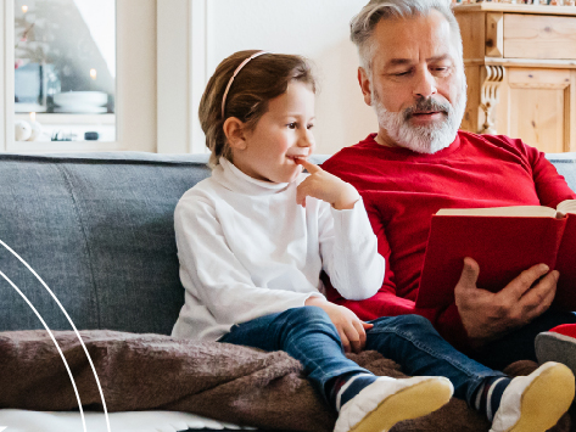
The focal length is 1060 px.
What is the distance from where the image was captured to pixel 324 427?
1.22m

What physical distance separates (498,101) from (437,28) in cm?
179

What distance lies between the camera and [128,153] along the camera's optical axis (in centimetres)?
176

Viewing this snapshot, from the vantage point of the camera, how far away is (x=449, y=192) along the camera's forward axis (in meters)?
1.81

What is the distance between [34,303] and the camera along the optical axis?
1.52 m

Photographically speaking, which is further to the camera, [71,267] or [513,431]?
[71,267]

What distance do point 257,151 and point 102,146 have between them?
186cm

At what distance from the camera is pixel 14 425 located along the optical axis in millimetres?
1140

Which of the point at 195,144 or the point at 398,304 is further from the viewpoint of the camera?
the point at 195,144

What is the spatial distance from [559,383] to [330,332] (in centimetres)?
35

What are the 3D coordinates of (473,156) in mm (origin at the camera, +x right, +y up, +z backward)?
(334, 108, -1904)

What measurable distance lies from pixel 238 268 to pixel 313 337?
248 mm

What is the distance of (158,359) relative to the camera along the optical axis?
125 cm

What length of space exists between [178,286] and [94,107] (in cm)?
194

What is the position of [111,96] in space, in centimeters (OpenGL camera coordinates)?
(-58, 39, -347)

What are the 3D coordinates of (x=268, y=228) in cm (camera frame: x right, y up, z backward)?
(-3, -2, -165)

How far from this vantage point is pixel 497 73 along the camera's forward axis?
356 centimetres

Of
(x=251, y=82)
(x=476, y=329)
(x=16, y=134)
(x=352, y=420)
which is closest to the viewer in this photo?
(x=352, y=420)

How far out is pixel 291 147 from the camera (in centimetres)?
167

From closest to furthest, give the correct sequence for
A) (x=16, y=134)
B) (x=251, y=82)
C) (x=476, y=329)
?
(x=476, y=329) < (x=251, y=82) < (x=16, y=134)

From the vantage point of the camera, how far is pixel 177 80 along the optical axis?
11.2 ft

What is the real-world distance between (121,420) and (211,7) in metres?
2.40
